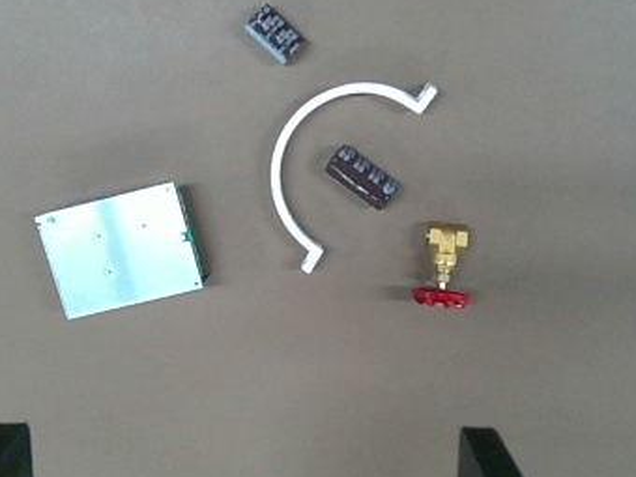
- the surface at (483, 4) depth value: 62.6 cm
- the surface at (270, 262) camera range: 67.4 cm
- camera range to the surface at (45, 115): 64.4 cm
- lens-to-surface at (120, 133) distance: 64.8 cm
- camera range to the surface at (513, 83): 64.0 cm
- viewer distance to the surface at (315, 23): 62.8 cm
